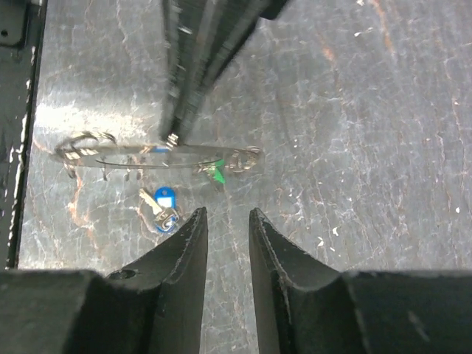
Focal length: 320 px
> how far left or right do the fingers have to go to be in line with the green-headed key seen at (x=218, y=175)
Left 13 mm
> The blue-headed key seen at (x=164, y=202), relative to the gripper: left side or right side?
Left
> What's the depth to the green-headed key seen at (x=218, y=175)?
367 mm
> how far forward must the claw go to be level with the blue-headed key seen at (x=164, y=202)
117 mm
